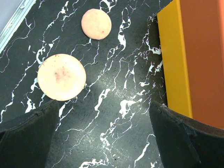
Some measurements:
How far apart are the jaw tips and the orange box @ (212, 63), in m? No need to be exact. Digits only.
0.16
